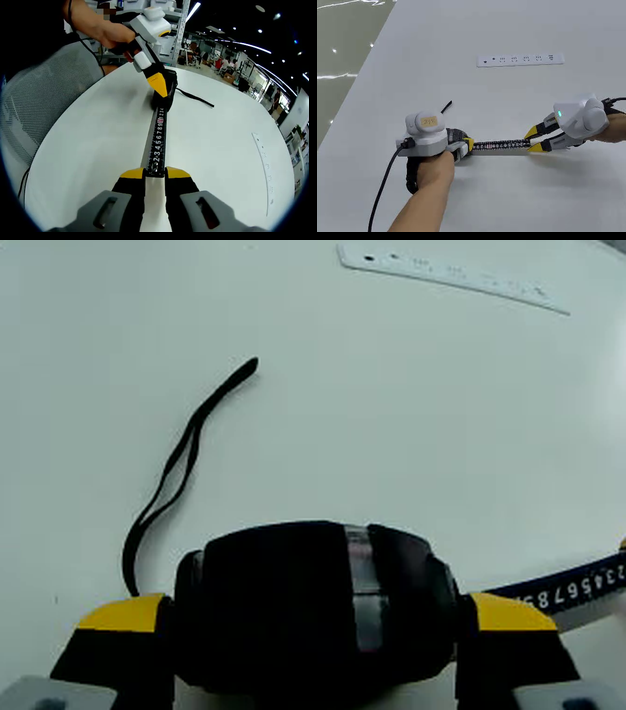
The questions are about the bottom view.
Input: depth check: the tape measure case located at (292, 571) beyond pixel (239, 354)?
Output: nope
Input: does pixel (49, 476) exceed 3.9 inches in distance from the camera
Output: yep
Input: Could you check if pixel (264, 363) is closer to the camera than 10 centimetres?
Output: nope
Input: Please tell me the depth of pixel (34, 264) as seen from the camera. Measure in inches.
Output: 11.0
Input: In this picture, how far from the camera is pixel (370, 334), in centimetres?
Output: 27.5
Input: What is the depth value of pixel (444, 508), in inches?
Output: 7.9
